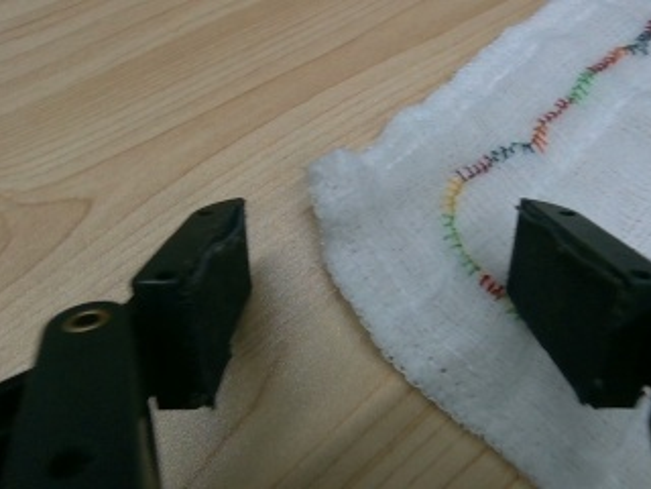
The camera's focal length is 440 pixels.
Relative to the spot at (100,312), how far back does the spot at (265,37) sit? About 0.07 m.
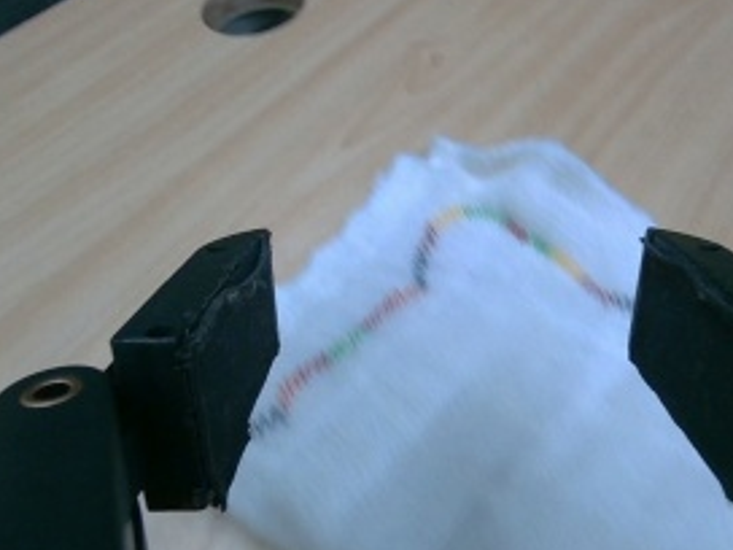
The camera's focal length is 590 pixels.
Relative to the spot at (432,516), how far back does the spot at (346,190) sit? About 0.07 m.
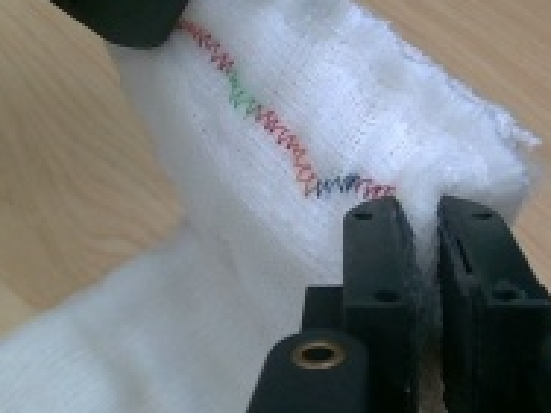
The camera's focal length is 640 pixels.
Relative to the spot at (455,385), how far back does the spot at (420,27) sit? About 0.26 m.
